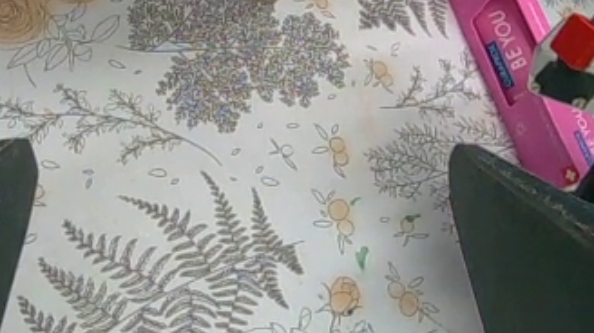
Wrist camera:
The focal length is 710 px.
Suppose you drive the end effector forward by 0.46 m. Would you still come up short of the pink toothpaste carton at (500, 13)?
No.
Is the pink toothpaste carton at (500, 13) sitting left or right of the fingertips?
right
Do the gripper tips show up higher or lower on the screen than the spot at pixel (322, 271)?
Higher.
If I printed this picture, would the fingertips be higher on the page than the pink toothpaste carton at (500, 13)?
No.
